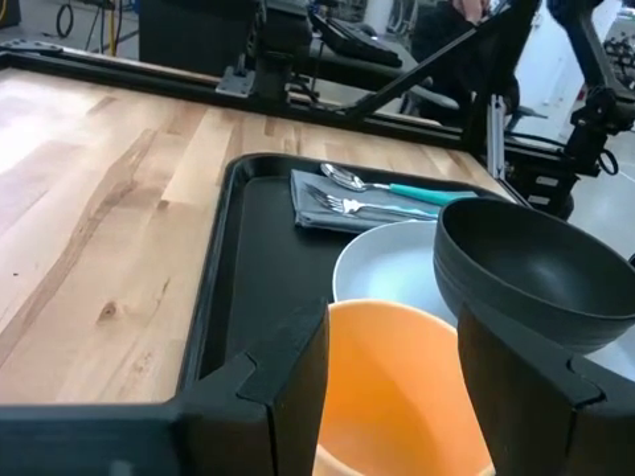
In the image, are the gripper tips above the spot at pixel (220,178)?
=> No.
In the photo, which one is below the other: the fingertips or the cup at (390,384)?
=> The cup at (390,384).
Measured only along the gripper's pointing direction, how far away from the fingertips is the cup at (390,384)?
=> 0.082 m.
